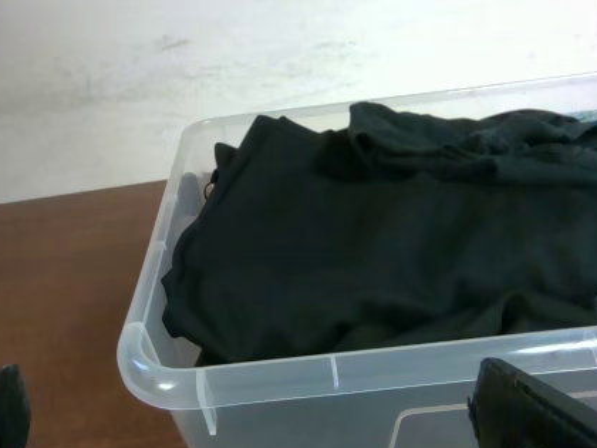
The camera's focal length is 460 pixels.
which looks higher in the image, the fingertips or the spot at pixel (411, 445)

the fingertips

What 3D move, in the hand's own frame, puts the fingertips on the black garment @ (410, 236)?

70 millimetres right; 23 millimetres down; 110 millimetres forward

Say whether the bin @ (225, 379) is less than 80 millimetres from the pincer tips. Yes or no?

yes

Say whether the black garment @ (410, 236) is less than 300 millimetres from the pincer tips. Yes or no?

yes

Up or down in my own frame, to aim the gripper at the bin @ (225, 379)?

down

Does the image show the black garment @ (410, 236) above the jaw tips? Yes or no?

yes

